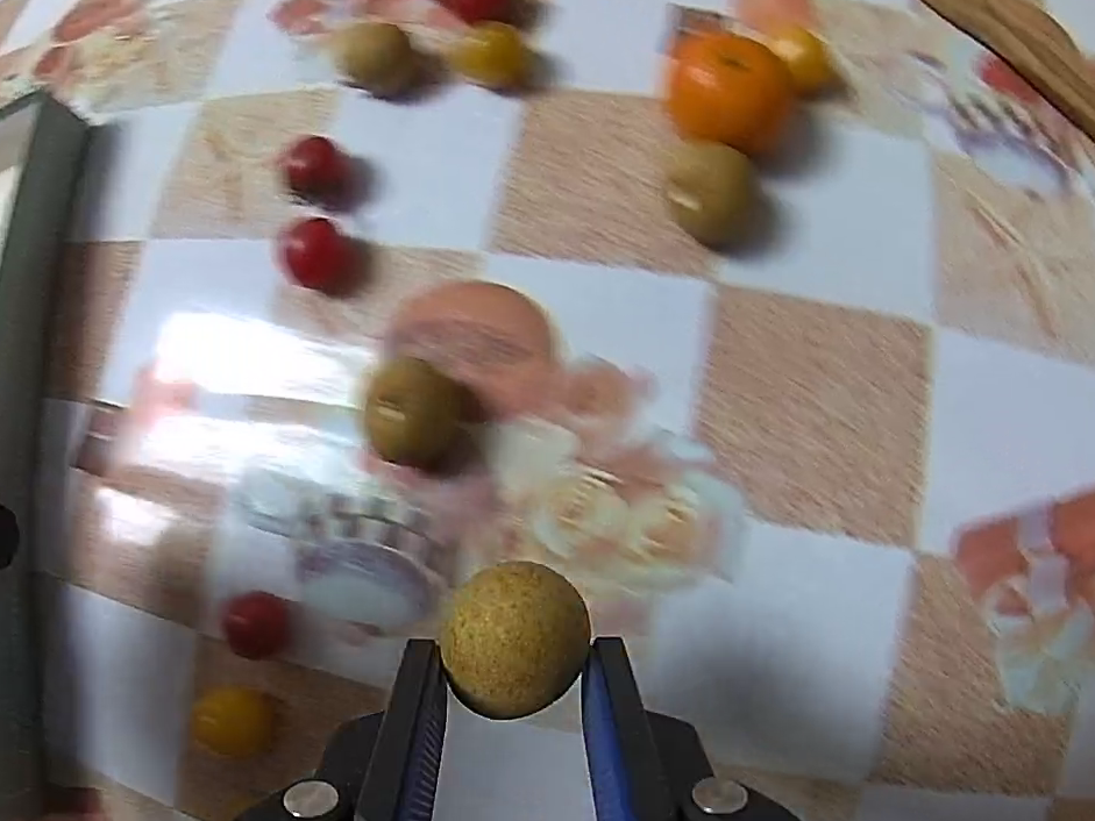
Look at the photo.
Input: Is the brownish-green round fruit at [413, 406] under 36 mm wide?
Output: yes
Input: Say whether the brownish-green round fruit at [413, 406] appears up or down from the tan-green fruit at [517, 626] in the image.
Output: up
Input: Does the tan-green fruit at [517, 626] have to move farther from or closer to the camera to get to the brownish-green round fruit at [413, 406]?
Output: farther
